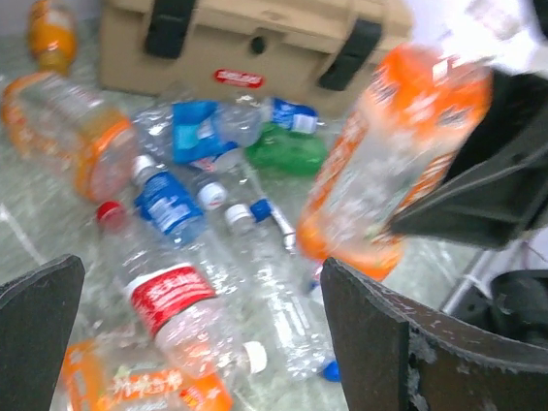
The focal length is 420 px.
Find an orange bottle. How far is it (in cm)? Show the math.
Location: (53, 47)
Opposite edges: (29, 34), (75, 38)
Apparent size = √((75 − 29)² + (38 − 34)²) = 46 px
Physical size ≈ 6.0 cm
Depth = focal length × physical size ÷ apparent size = 420 × 6.0 ÷ 46 = 54.8 cm
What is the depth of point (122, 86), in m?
0.61
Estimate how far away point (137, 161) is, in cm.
50.1
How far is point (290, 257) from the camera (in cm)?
54.7
